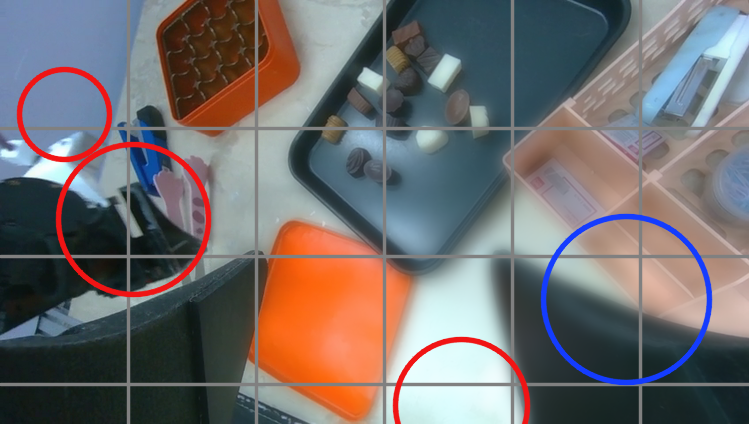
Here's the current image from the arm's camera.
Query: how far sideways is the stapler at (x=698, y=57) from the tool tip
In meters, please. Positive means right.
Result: 0.260
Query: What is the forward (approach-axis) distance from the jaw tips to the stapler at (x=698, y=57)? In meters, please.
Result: 0.214
